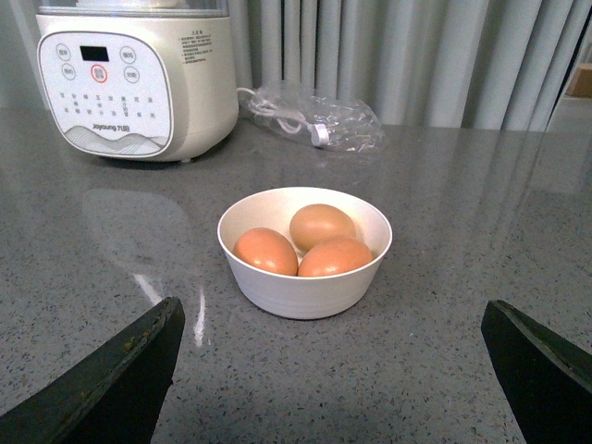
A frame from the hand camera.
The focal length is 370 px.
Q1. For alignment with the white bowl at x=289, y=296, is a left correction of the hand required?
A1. yes

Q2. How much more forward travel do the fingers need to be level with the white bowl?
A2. Still 9.2 centimetres.

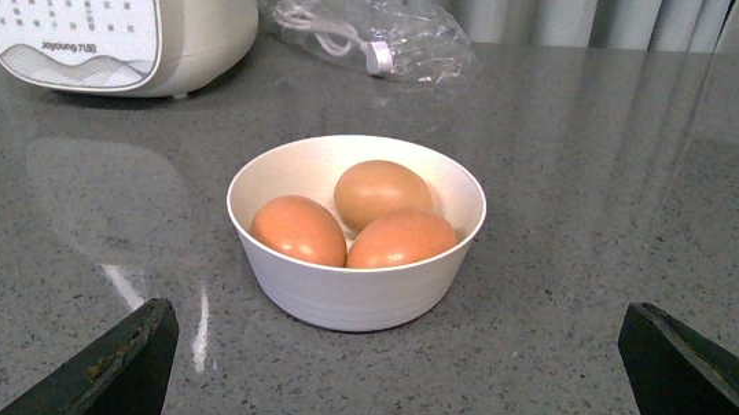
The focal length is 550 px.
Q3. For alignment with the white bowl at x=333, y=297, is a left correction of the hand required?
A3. yes

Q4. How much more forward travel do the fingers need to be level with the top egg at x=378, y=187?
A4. Still 16.1 centimetres.

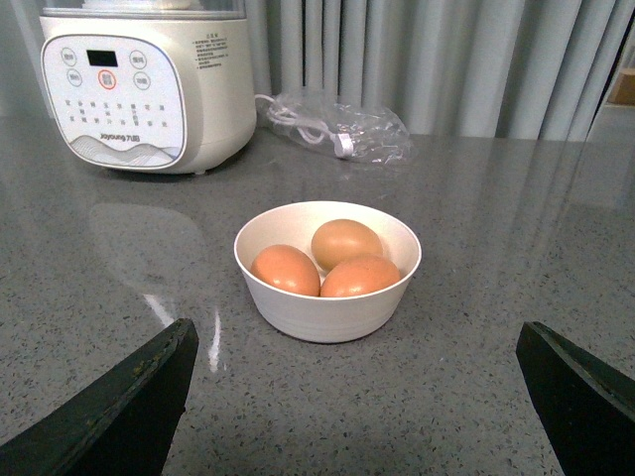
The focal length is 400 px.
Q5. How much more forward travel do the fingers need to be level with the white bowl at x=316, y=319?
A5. Still 9.2 centimetres.

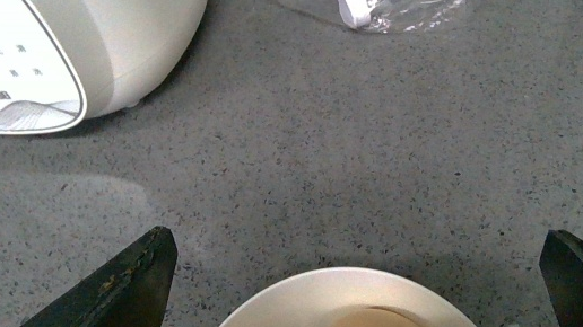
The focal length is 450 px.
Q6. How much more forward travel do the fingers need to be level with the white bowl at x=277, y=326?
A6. Still 4.2 centimetres.

